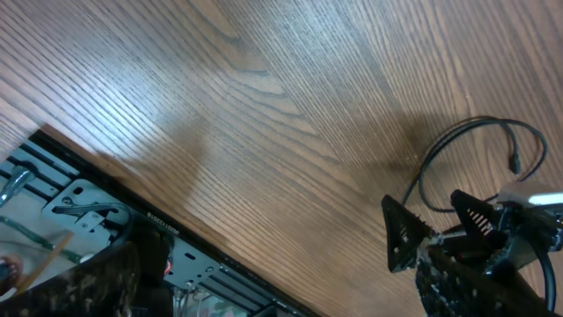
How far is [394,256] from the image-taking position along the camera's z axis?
288 millimetres

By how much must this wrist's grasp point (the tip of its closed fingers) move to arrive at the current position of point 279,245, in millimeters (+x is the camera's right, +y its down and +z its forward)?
(-4, 89, 313)

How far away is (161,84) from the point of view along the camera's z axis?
0.875 ft

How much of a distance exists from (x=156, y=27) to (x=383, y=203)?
0.945 feet

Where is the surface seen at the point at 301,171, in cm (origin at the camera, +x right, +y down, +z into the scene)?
(2.3, 1.4, 34.4)

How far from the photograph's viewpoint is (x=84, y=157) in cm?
29.4

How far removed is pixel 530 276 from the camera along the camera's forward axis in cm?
54.4

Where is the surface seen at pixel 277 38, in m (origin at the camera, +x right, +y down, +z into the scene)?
(-0.004, -0.111, 0.261)

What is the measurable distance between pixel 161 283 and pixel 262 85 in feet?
0.689

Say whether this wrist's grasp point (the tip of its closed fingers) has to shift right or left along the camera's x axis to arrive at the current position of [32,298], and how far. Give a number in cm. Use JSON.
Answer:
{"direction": "left", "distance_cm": 5.0}

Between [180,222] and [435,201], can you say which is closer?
[180,222]

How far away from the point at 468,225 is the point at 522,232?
0.125 meters

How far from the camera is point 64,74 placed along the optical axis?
250mm

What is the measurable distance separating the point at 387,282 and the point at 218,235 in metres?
0.317

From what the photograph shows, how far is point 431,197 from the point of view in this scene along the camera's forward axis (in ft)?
1.319

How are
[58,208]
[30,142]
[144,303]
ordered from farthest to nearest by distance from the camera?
1. [58,208]
2. [30,142]
3. [144,303]

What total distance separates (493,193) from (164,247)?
45.8cm

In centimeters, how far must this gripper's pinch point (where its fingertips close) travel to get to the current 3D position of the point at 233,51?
21.7

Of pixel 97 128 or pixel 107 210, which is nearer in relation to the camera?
pixel 97 128

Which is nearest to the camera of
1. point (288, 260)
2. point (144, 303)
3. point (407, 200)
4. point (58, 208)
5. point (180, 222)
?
point (144, 303)

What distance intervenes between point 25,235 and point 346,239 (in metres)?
0.396

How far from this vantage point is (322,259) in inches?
17.32

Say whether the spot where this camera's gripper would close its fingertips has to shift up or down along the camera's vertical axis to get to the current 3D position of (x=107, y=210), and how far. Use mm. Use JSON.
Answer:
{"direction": "down", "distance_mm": 22}

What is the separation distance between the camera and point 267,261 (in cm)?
42.4

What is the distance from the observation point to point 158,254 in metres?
0.306

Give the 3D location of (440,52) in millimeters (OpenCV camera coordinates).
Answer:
(162, -110, 290)

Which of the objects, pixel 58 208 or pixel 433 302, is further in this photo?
pixel 58 208
